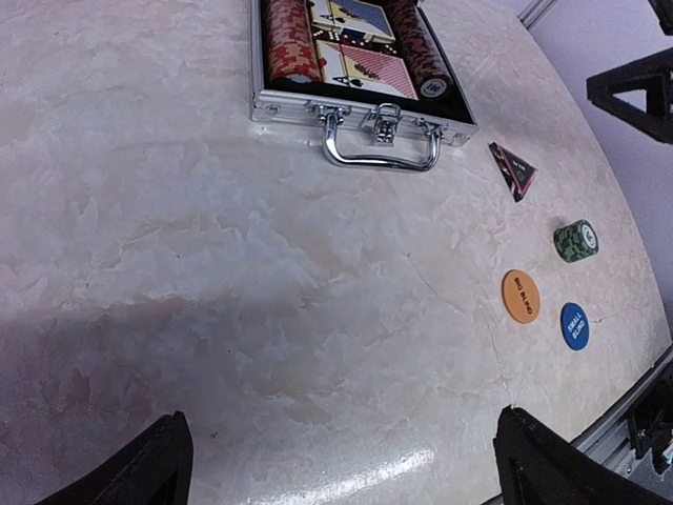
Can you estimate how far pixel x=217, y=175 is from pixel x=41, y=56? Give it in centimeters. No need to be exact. Around 21 cm
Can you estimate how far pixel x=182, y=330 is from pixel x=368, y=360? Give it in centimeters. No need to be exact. Around 12 cm
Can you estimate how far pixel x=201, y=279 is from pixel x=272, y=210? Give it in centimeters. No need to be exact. Around 7 cm
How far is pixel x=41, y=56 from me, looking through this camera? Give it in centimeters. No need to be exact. Around 22 cm
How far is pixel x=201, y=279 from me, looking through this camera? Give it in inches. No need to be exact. Around 8 in
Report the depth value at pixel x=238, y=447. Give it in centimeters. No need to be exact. Around 18 cm
